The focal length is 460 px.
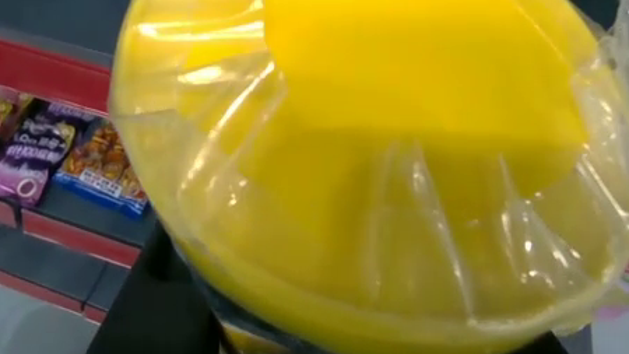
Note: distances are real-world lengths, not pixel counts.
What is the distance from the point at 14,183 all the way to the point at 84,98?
47.8 cm

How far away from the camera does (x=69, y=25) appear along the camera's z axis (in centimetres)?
33.1

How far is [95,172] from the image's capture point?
0.694 m

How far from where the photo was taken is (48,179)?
0.701 m

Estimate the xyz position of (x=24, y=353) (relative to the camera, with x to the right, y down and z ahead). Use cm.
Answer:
(-67.3, 41.0, 101.2)

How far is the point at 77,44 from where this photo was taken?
0.322 meters

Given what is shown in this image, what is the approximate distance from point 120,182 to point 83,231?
0.094 m

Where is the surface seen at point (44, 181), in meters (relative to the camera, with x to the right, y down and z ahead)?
(-0.435, 0.007, 0.695)

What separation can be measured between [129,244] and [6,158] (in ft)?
0.884

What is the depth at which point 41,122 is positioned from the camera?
0.751 metres

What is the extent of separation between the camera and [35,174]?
698mm

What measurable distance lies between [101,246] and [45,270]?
0.456 m

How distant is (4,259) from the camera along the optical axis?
1.020 metres

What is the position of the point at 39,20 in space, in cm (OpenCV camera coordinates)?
(-21.4, -12.2, 33.1)

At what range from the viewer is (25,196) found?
2.240 feet

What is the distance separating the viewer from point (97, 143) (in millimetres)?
717
